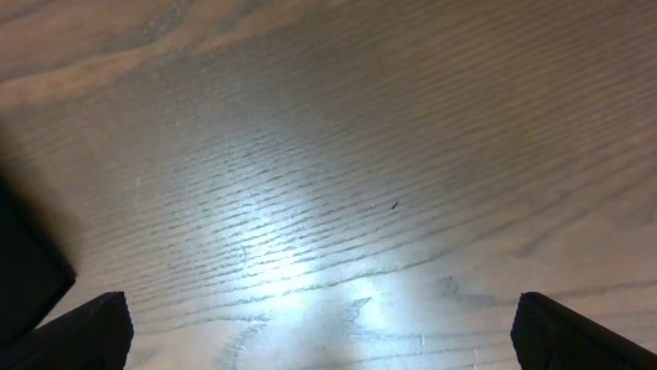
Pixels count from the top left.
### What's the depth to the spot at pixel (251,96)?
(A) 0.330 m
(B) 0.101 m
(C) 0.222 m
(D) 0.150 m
C

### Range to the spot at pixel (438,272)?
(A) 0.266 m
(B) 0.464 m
A

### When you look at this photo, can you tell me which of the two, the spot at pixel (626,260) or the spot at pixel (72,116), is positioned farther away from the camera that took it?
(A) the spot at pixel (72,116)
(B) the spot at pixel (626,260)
B

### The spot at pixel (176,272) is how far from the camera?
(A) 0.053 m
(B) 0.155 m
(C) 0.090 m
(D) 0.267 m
D

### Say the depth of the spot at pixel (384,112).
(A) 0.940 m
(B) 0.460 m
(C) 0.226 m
C

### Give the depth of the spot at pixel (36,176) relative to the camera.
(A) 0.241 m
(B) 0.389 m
A

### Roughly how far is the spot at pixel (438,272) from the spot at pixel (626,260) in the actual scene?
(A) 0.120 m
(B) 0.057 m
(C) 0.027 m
A

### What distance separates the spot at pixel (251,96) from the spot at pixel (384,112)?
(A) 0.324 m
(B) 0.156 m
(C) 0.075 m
C

